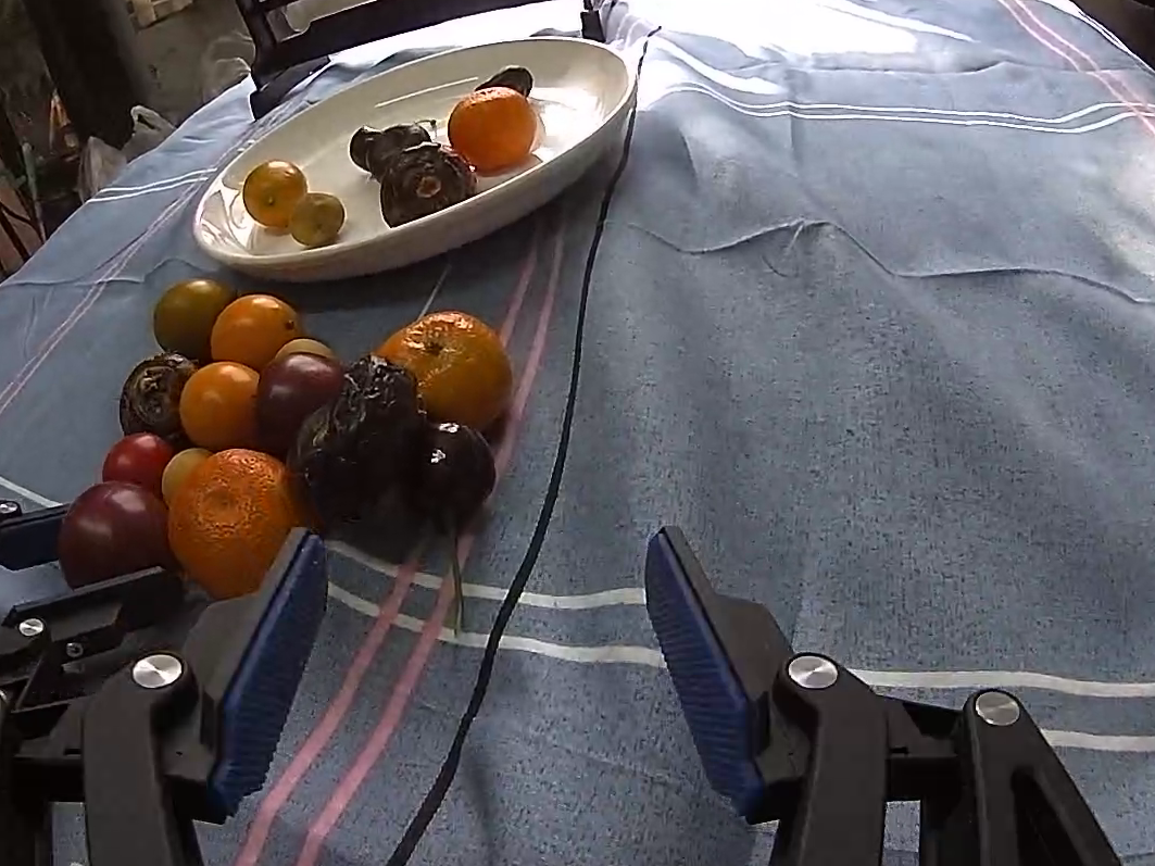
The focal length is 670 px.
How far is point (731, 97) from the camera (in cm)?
34.8
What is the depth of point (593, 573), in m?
0.155
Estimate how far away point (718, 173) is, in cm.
26.5
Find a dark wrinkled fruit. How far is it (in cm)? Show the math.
Location: (427, 178)
Opposite edges: (380, 195), (468, 163)
Span in pixels = √((468 - 380)² + (195 - 163)²) = 94 px
Physical span ≈ 4.1 cm
Depth = focal length × physical span / span in pixels = 670 × 4.1 / 94 = 29.2 cm
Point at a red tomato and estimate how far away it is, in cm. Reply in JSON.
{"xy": [137, 457], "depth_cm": 21.3}
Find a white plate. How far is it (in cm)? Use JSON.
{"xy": [578, 80], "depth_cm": 37.3}
